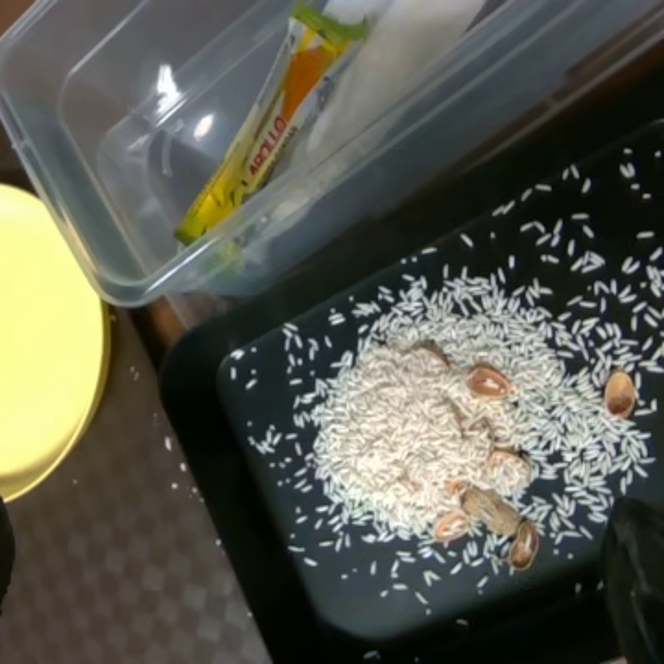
So if the arm pushes the gripper 0.082 meters forward, do the fingertips end up past the brown tray @ (126,596) or not? True or false?
False.
with the brown tray @ (126,596) stationary, does the gripper need to move left to line up with it? True or false?
True.
